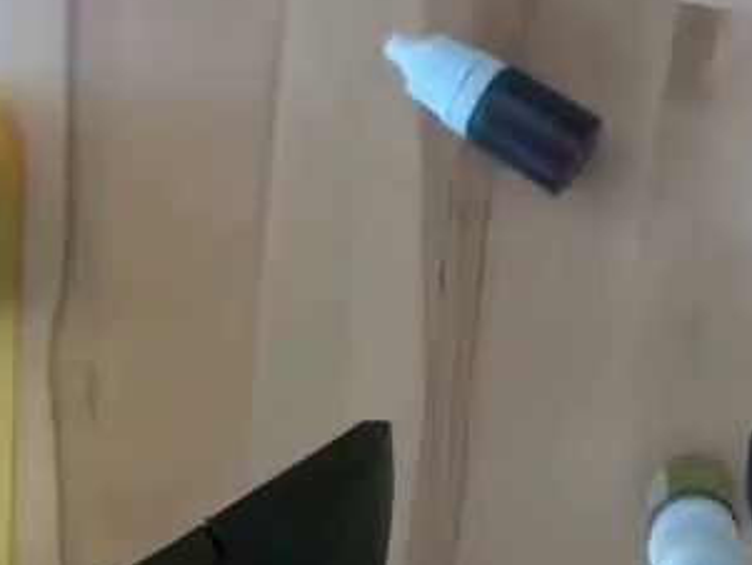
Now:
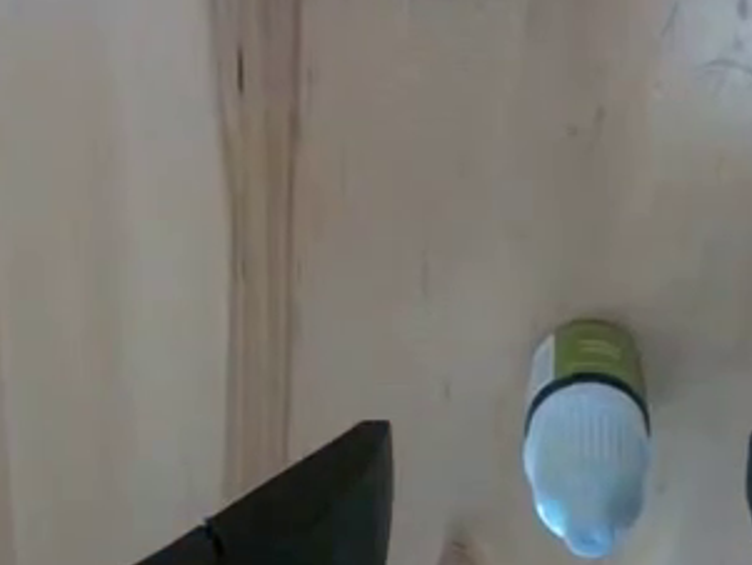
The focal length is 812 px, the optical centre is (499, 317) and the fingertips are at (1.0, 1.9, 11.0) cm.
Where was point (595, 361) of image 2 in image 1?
[697, 481]
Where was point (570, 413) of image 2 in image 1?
[679, 520]
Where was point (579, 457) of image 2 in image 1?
[687, 549]
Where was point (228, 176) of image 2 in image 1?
[428, 354]
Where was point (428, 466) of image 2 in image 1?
out of view
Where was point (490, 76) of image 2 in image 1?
[617, 283]
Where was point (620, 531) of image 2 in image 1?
out of view
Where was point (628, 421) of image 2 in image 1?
[724, 524]
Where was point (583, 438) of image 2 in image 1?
[689, 536]
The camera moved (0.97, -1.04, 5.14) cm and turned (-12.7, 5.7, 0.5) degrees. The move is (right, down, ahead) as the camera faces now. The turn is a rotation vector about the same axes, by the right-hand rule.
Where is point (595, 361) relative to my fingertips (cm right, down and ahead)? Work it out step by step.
Same point in image 1: (697, 481)
Lens distortion: small
Without the rotation = (697, 481) rotated by (12.7, -5.7, -0.5) degrees = (611, 296)
Disparity in y = 296 - 361 = -65 px
Pixels from centre = 296 - 317 = -21 px
Depth = (focal length × move down - pixels from centre × move ahead) / disparity = (812 × (-1.04) - (-21) × 5.14) / (-65) = (-844.48 - (-107.94)) / (-65) = -736.54 / (-65) = 11.3 cm
Right of the camera = (x - centre x) × depth / focal length = (595 - 499) × 11.3 / 812 = 1.3 cm
Down from the camera = (y - centre y) × depth / focal length = (361 - 317) × 11.3 / 812 = 0.6 cm
Offset = (right, down, depth) - fingertips = (1.3, 0.6, 11.3) - (1.0, 1.9, 11.0) = (0.3, -1.3, 0.3) cm
If I closed now, would that point be between the fingertips? maybe
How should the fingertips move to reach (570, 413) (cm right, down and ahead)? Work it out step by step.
Same point in image 1: (679, 520)
Lens distortion: small
Without the rotation = (679, 520) rotated by (12.7, -5.7, -0.5) degrees = (592, 333)
Disparity in y = 333 - 413 = -80 px
Pixels from centre = 333 - 317 = 16 px
Depth = (focal length × move down - pixels from centre × move ahead) / disparity = (812 × (-1.04) - 16 × 5.14) / (-80) = (-844.48 - 82.24) / (-80) = -926.72 / (-80) = 11.6 cm
Right of the camera = (x - centre x) × depth / focal length = (570 - 499) × 11.6 / 812 = 1.0 cm
Down from the camera = (y - centre y) × depth / focal length = (413 - 317) × 11.6 / 812 = 1.4 cm
Offset = (right, down, depth) - fingertips = (1.0, 1.4, 11.6) - (1.0, 1.9, 11.0) = (0.0, -0.5, 0.6) cm
If I closed now, would that point be between the fingertips? maybe
